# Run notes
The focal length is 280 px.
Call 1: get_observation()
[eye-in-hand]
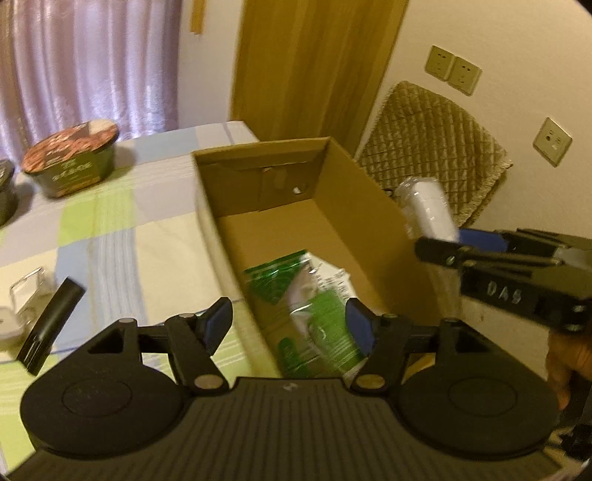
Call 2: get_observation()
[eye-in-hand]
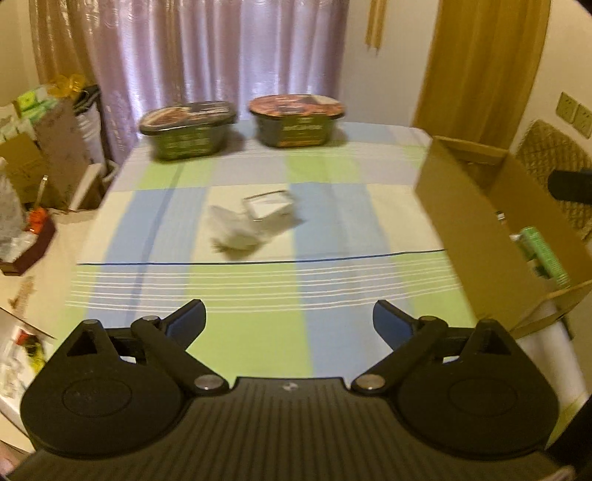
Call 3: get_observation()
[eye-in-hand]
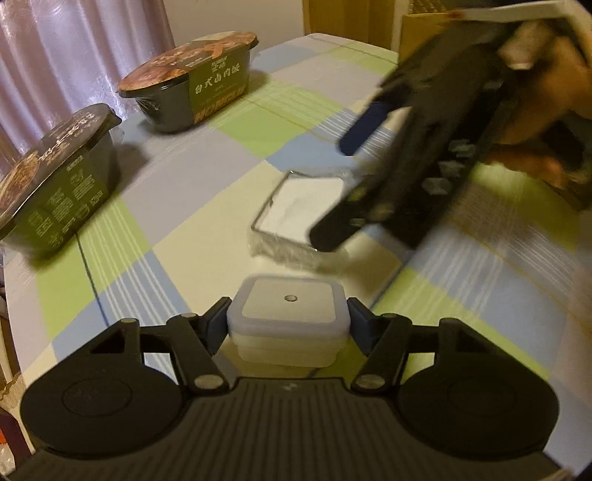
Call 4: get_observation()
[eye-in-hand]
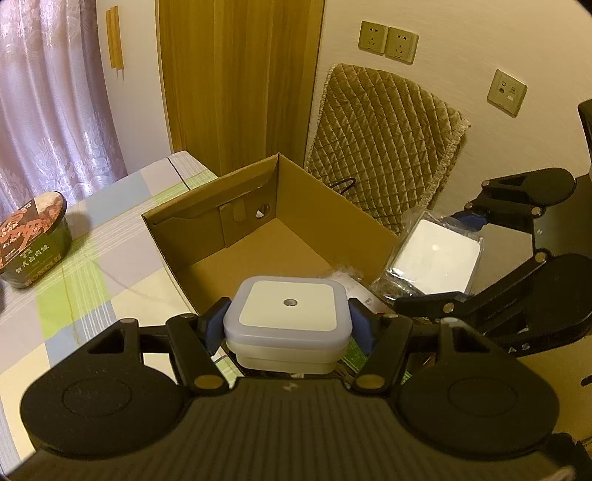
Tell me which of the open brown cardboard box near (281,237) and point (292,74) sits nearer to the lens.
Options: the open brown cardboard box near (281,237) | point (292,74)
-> the open brown cardboard box near (281,237)
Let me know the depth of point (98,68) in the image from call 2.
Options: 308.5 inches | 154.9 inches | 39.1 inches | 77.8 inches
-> 39.1 inches
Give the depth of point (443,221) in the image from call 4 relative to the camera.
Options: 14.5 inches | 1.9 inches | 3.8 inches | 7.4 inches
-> 7.4 inches
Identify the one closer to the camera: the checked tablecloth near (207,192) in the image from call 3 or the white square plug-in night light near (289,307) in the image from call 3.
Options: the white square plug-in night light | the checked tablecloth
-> the white square plug-in night light
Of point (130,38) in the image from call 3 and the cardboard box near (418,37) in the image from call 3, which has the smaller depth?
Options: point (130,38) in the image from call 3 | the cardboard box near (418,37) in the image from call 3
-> the cardboard box near (418,37) in the image from call 3
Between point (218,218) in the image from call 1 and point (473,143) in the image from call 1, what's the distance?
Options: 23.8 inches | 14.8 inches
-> 23.8 inches
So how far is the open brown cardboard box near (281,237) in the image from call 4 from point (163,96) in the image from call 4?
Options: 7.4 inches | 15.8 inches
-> 15.8 inches
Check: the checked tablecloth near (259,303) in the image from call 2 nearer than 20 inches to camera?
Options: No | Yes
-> Yes
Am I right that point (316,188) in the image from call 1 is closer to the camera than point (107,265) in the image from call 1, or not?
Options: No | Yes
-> No
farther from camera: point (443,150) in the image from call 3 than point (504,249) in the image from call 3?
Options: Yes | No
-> No
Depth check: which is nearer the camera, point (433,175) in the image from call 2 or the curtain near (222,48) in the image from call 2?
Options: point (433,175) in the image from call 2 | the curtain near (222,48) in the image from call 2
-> point (433,175) in the image from call 2
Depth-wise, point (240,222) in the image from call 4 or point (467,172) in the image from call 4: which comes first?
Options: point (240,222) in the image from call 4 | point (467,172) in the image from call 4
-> point (240,222) in the image from call 4
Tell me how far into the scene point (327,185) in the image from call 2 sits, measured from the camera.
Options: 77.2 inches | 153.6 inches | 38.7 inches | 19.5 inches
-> 19.5 inches
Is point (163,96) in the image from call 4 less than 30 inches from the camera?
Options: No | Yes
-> Yes
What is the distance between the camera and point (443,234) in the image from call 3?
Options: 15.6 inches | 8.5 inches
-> 8.5 inches
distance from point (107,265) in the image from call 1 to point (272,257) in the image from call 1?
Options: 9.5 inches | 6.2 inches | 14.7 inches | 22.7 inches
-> 9.5 inches
